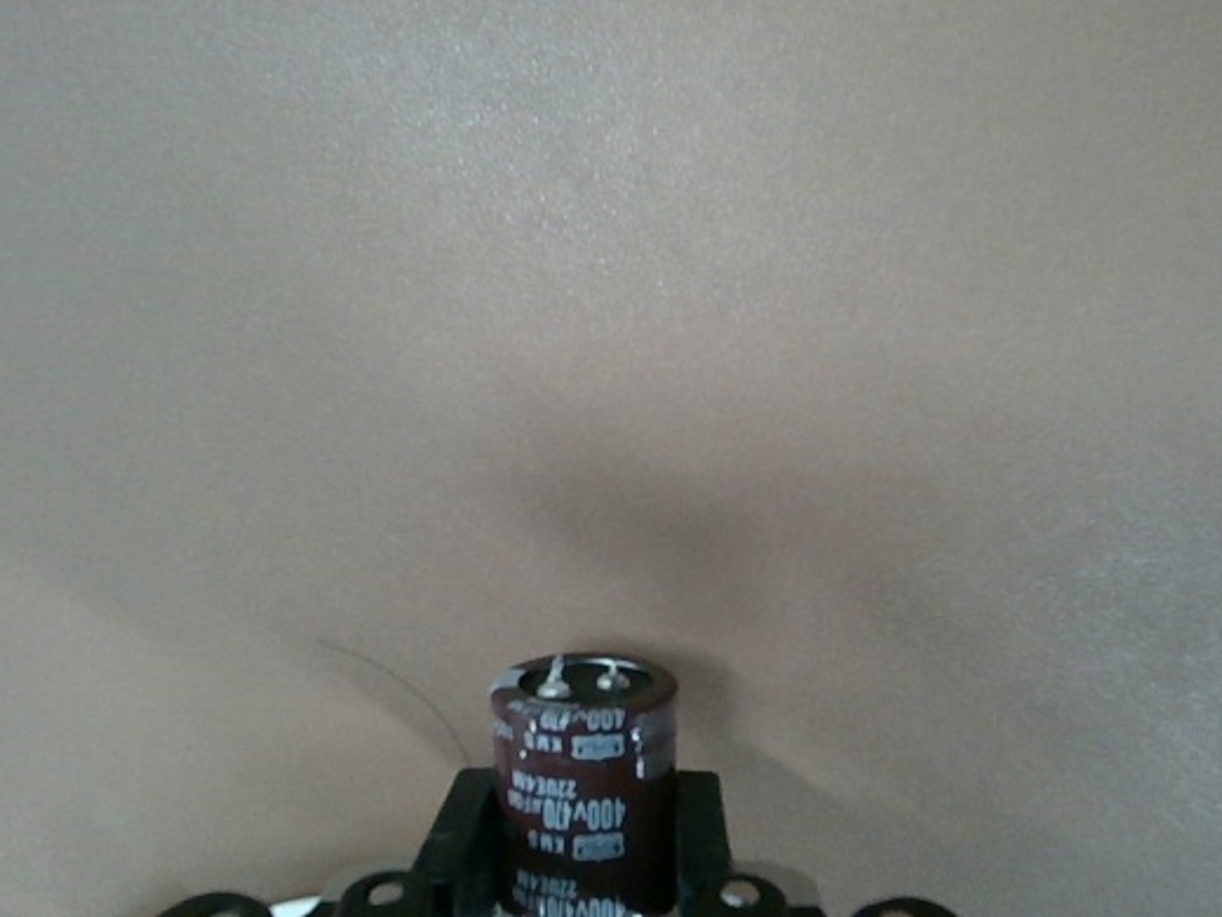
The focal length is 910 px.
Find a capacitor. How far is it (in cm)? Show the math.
Location: (583, 762)
Edge pixels: (501, 819), (675, 819)
Size in the image = 675 - 501 = 174 px
True size ≈ 2.8 cm
Distance from the camera = focal length · true size / size in the image = 910 · 2.8 / 174 = 14.6 cm
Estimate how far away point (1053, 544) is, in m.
0.161
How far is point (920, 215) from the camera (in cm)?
15.4
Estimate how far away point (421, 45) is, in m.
0.161
